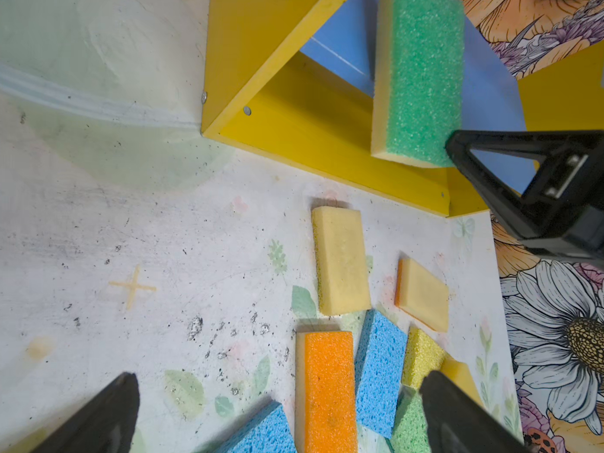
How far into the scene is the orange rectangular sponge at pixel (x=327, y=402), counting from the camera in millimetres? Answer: Maybe 295 millimeters.
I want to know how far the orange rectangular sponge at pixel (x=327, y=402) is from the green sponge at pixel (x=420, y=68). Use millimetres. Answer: roughly 285 millimeters
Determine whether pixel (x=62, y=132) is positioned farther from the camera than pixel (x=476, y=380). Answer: No
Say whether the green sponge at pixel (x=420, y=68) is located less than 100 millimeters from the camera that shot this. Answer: No
